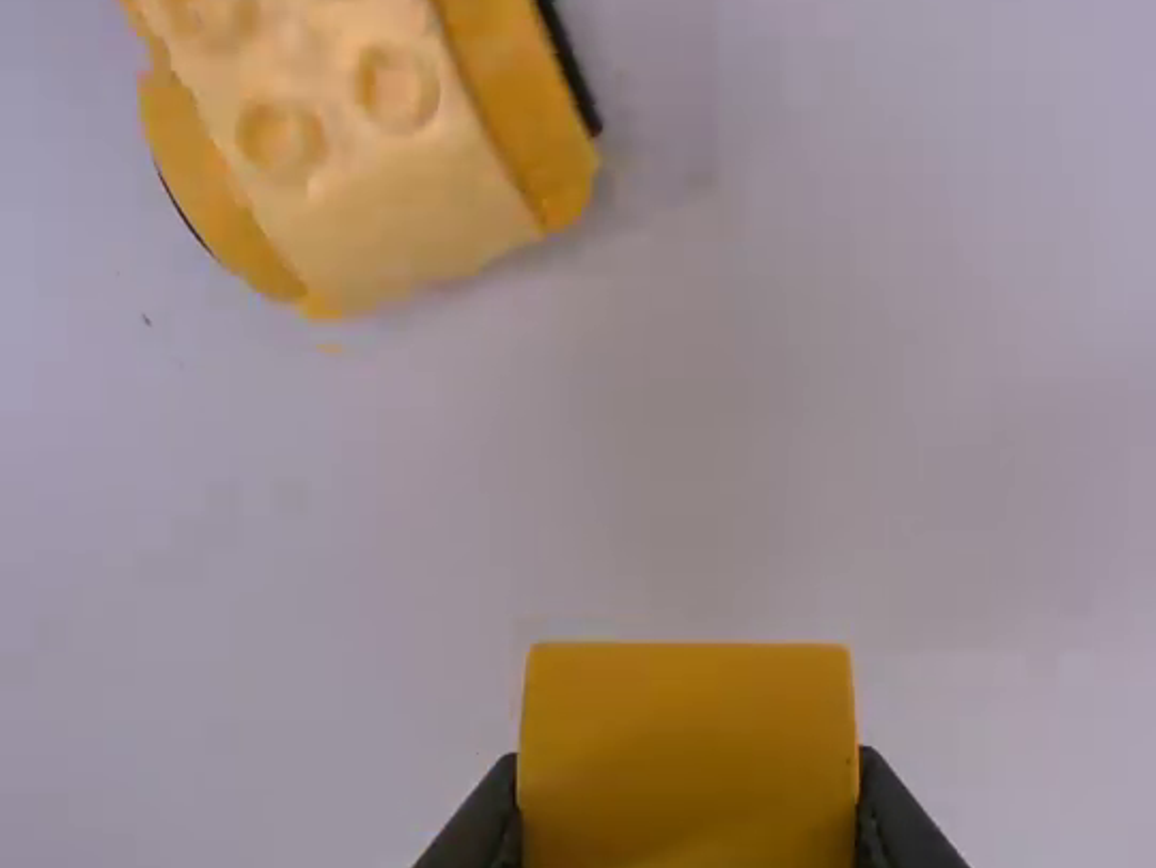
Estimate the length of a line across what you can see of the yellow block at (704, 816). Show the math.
Physical size ≈ 3.1 cm
Edges: (524, 816), (853, 816)
Apparent size = 853 - 524 = 329 px
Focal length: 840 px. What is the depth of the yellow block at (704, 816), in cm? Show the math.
Depth = focal length * physical size / apparent size = 840 * 3.1 / 329 = 7.9 cm
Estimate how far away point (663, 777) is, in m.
0.078
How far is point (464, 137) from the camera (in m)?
0.103
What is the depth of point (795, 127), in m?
0.140
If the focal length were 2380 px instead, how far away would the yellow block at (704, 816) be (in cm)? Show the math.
Depth = focal length * physical size / apparent size = 2380 * 3.1 / 329 = 22.4 cm
